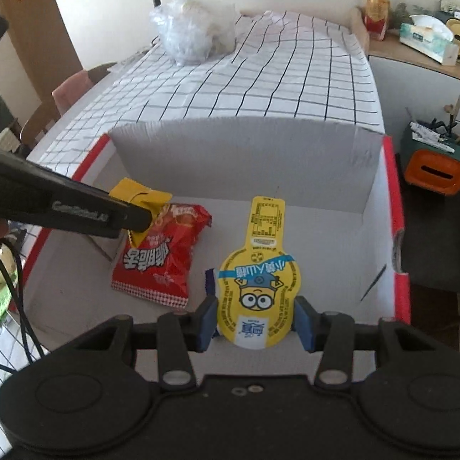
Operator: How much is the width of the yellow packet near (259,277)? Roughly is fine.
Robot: 5 cm.
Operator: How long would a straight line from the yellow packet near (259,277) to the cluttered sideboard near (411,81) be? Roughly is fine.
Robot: 69 cm.
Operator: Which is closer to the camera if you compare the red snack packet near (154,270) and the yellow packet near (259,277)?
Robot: The yellow packet.
